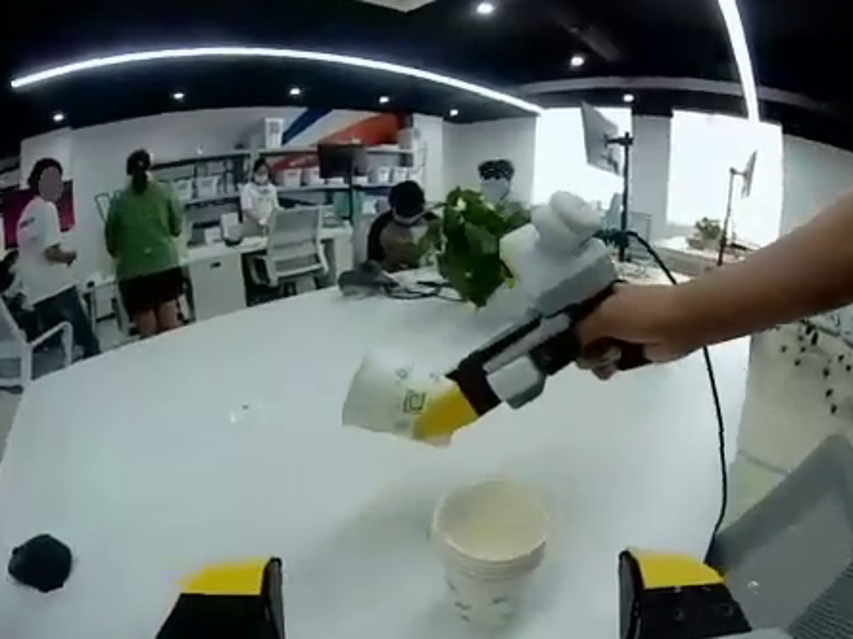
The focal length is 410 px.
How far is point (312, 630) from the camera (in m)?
0.262
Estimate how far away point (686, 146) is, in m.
4.261
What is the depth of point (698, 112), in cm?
395.4
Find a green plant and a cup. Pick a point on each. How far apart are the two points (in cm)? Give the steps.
Green plant: pixel (469, 227), depth ≈ 79.9 cm
Cup: pixel (487, 532), depth ≈ 24.6 cm
Gap in the image plane ≈ 39.7 cm
Depth gap = 79.9 − 24.6 = 55.3 cm
Straight-line distance = √(gap in the image plane² + depth gap²) = √(39.7² + 55.3²) = 68.1 cm
